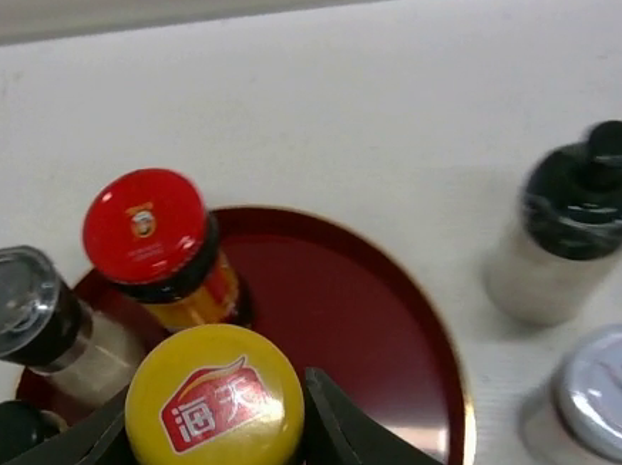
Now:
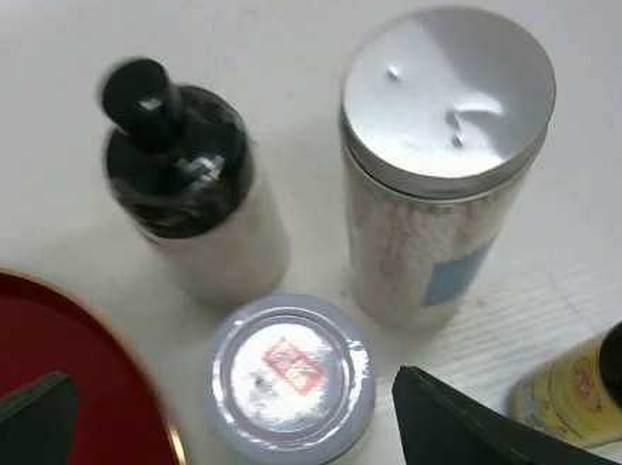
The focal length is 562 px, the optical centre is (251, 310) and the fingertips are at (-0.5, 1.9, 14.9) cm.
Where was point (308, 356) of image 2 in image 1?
out of view
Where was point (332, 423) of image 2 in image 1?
out of view
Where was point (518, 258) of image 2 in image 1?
out of view
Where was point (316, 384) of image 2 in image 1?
out of view
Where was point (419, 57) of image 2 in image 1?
out of view
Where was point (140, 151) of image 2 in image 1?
[577, 184]
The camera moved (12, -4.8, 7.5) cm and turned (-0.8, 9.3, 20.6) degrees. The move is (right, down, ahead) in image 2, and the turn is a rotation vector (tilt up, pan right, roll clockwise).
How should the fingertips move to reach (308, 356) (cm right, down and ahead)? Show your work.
In image 1: out of view, so can't triangulate
Depth by eye ≈ 19.4 cm
Right of the camera = (x - centre x) · depth / focal length = (308 - 251) · 19.4 / 562 = 2.0 cm
Down from the camera = (y - centre y) · depth / focal length = (356 - 310) · 19.4 / 562 = 1.6 cm
Offset = (right, down, depth) - fingertips = (2.0, 1.6, 19.4) - (-0.5, 1.9, 14.9) = (2.5, -0.3, 4.5) cm
Between the fingers? no
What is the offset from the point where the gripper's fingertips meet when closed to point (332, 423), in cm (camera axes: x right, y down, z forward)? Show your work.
In image 1: out of view, so can't triangulate
Depth by eye ≈ 18.6 cm
Right of the camera = (x - centre x) · depth / focal length = (332 - 251) · 18.6 / 562 = 2.7 cm
Down from the camera = (y - centre y) · depth / focal length = (423 - 310) · 18.6 / 562 = 3.7 cm
Offset = (right, down, depth) - fingertips = (2.7, 3.7, 18.6) - (-0.5, 1.9, 14.9) = (3.2, 1.8, 3.7) cm
Between the fingers? no
